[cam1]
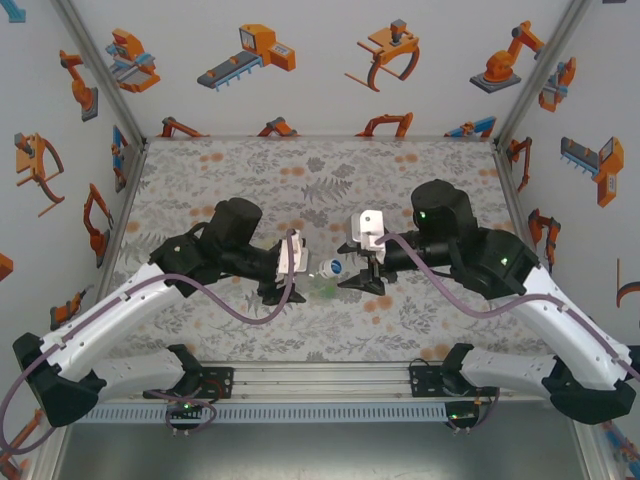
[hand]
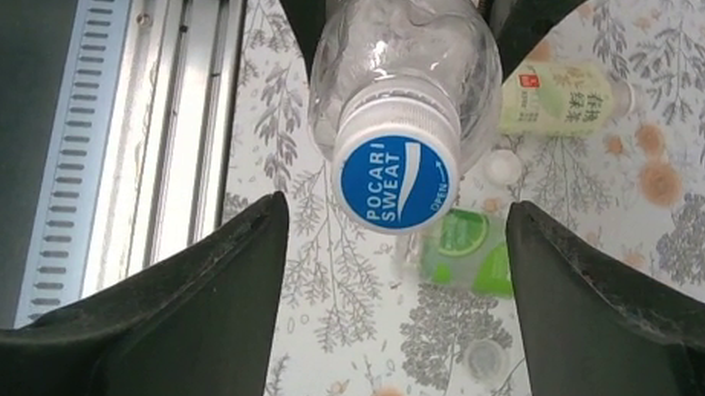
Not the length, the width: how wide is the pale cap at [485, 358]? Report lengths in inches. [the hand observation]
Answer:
Around 1.4 inches.
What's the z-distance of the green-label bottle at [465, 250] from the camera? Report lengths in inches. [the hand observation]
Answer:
Around 17.2 inches.
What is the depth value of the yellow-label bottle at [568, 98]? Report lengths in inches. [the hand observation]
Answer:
Around 19.2 inches.
